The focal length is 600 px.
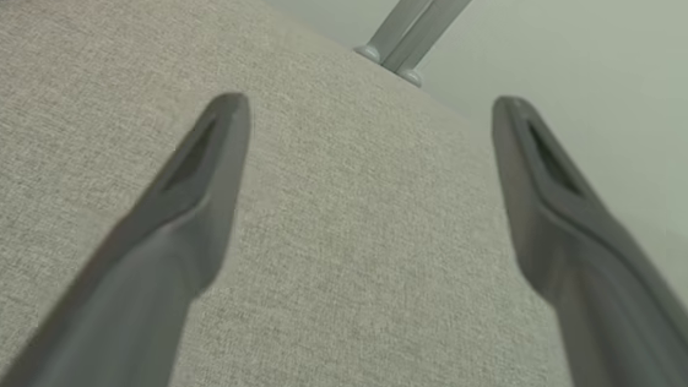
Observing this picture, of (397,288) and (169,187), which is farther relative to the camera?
(397,288)

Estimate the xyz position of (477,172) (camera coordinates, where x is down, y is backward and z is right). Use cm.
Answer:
(-1.6, -43.0, 9.6)

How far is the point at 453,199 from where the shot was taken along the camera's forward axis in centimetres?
38.4

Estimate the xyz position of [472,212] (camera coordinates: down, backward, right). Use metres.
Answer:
(0.011, -0.386, 0.082)

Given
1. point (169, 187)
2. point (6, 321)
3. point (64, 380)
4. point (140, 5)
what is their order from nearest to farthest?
point (64, 380), point (169, 187), point (6, 321), point (140, 5)

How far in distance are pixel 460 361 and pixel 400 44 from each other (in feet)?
1.795

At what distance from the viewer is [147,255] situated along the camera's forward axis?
75 millimetres

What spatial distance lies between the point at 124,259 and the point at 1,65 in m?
0.232

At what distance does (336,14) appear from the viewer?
0.744m

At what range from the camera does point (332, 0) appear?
73.0cm

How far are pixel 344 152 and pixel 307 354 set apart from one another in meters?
0.132

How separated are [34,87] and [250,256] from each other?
0.397 ft

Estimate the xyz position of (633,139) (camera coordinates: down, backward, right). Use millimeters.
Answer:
(-79, -855, 419)

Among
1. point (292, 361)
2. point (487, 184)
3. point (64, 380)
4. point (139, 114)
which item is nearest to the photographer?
point (64, 380)

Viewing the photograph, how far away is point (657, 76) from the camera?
78.3cm

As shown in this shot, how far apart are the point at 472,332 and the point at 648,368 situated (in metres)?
0.257

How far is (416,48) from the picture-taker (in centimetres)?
77.3

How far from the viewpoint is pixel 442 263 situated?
1.100ft

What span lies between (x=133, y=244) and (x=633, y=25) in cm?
80.0

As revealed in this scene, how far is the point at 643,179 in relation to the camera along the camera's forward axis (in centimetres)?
90.5

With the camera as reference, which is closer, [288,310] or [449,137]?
[288,310]

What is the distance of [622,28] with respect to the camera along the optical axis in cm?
73.7

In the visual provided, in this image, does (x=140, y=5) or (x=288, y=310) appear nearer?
(x=288, y=310)
